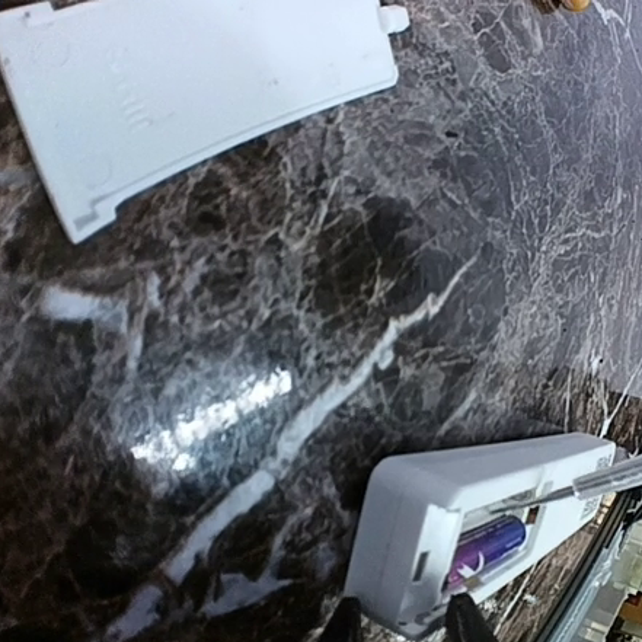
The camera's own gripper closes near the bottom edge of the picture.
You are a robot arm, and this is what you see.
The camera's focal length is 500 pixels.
the purple battery at pixel (489, 542) fingertip range: 2.9 centimetres
